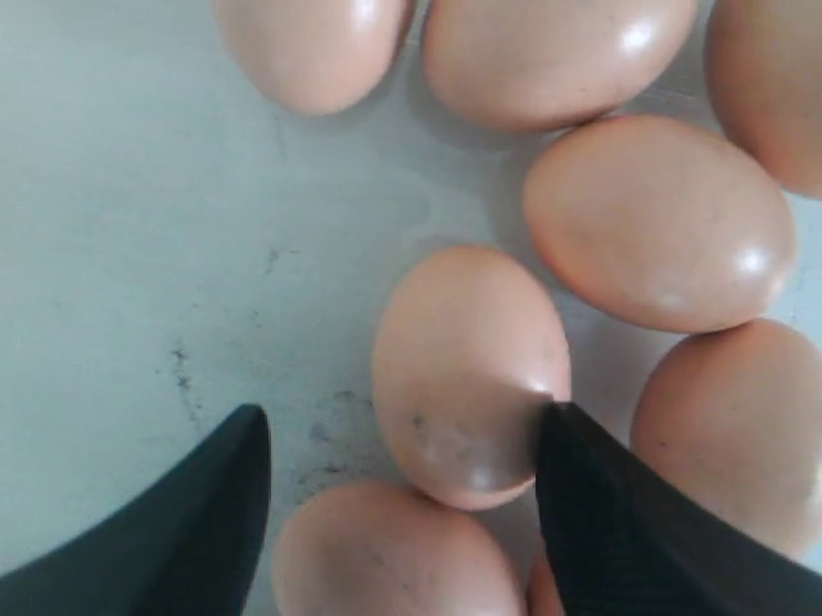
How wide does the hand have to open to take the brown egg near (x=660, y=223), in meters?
0.055m
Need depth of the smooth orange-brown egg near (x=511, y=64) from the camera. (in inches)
4.8in
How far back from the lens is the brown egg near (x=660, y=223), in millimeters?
123mm
